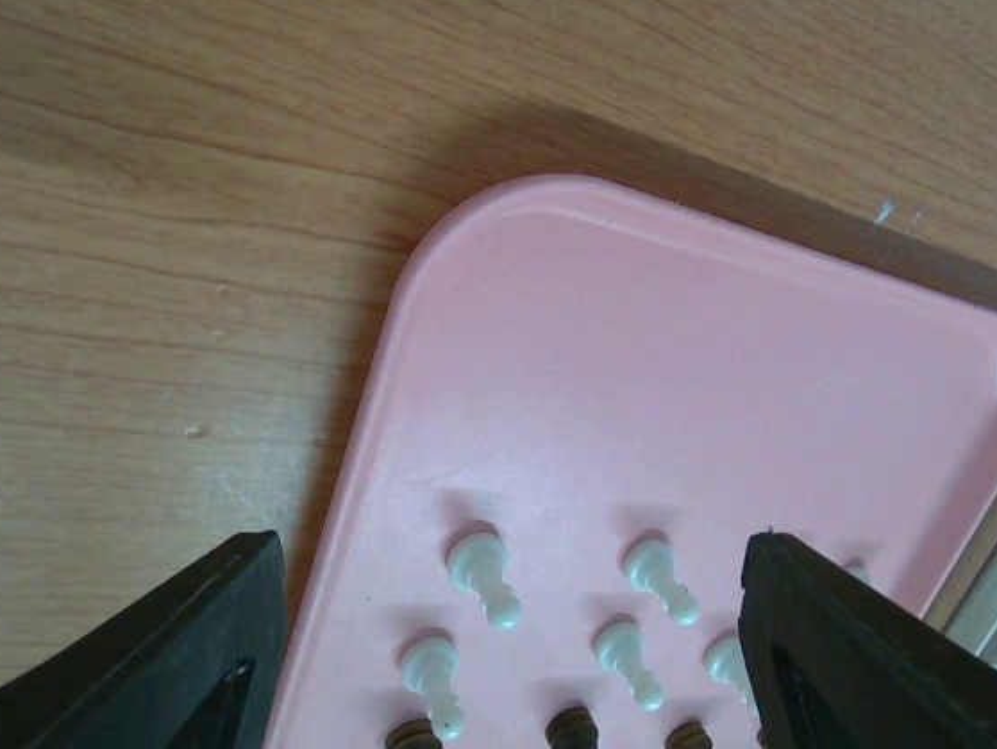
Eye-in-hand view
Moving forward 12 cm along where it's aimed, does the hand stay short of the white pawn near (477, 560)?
Nope.
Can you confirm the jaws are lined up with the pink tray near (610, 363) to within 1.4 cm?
Nope.
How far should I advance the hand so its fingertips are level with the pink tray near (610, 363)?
About 7.9 cm.
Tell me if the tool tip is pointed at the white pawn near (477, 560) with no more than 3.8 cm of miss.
Nope.
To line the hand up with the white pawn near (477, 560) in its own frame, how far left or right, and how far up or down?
Left by 0.9 cm and down by 5.3 cm.
